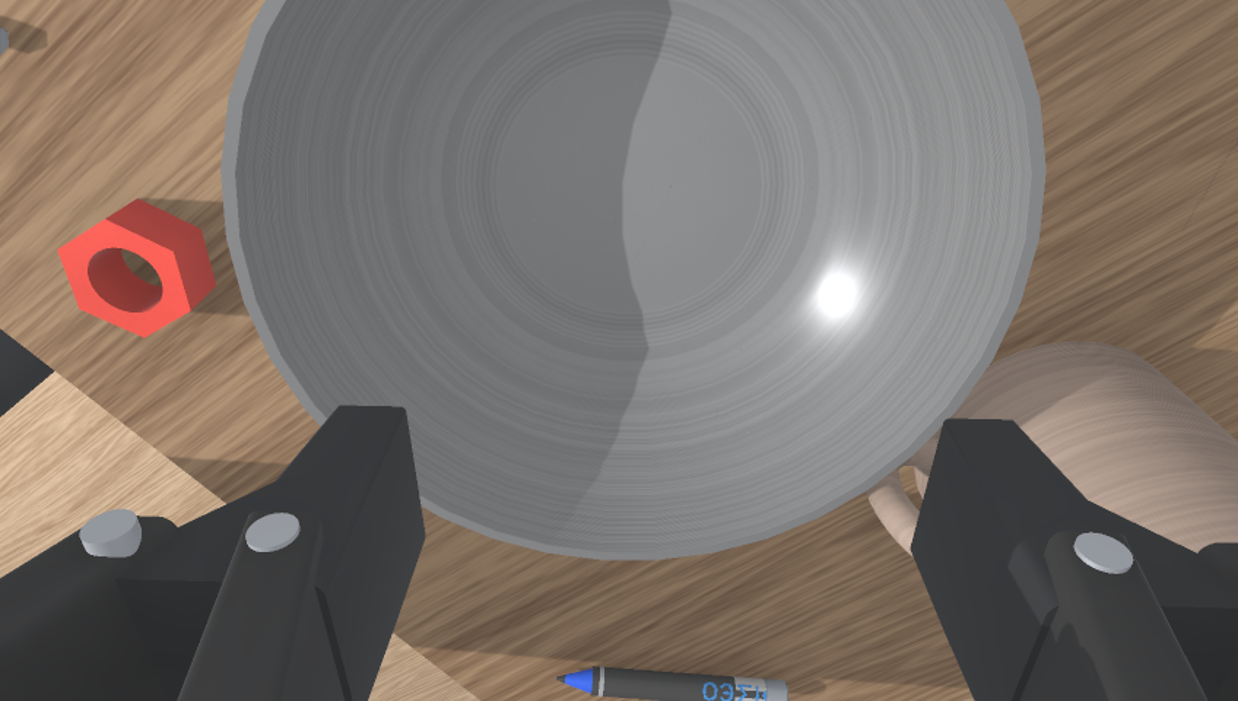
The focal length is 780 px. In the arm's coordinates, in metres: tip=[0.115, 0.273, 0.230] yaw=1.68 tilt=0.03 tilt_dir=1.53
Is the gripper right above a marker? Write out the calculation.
Marker: at (673, 685)
Spot straight below the gripper: (642, 160)
Offset right in the picture ~ 0.017 m
Offset up in the picture ~ -0.219 m
Picture right, in the arm's axes = (cos(yaw), sin(yaw)) = (cos(1.68), sin(1.68)) = (-0.109, 0.994)
Picture up, in the arm's axes = (-sin(yaw), cos(yaw)) = (-0.994, -0.109)
Move = offset right * picture right + offset up * picture up = 0.017 * (-0.109, 0.994) + (-0.219) * (-0.994, -0.109) = (0.216, 0.041) m
New position = tip + move = (0.115, 0.273) + (0.216, 0.041) = (0.331, 0.314) m
Length of the move = sqrt(0.216**2 + 0.041**2) = 0.220 m
Lined up (within 0.02 m)? 0.220 >= 0.02, so no
